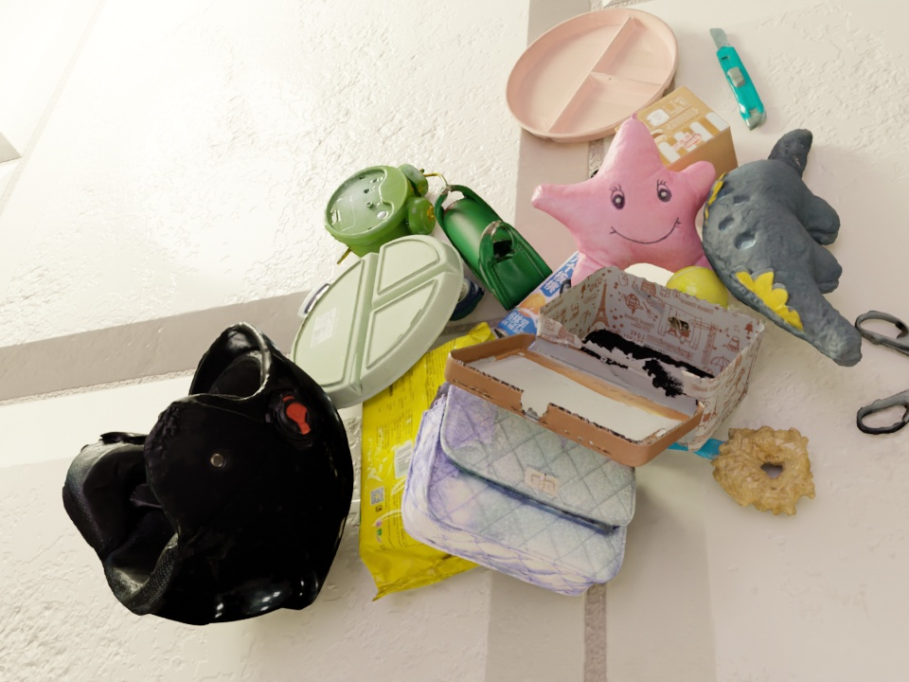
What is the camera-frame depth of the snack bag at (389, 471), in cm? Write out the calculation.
Opposite edges: (485, 324), (375, 598)
Physical span across the line of sight ≈ 28.3 cm
Apparent span = √((485 - 375)² + (598 - 324)²) = 295 px
Focal length ≈ 870 px
Distance = focal length · physical span / apparent span = 870 · 28.3 / 295 = 83.5 cm
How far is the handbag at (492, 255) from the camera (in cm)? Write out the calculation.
Opposite edges: (442, 191), (531, 292)
Physical span across the line of sight ≈ 14.5 cm
Apparent span = √((531 - 442)² + (292 - 191)²) = 135 px
Distance = focal length · physical span / apparent span = 870 · 14.5 / 135 = 93.4 cm
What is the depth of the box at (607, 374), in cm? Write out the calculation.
Opposite edges: (452, 352), (707, 441)
Physical span across the line of sight ≈ 22.8 cm
Apparent span = √((707 - 452)² + (441 - 352)²) = 270 px
Distance = focal length · physical span / apparent span = 870 · 22.8 / 270 = 73.5 cm
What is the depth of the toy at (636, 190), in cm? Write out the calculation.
Opposite edges: (531, 200), (706, 200)
Physical span across the line of sight ≈ 17.5 cm
Apparent span = 706 - 531 = 175 px
Distance = focal length · physical span / apparent span = 870 · 17.5 / 175 = 87.0 cm
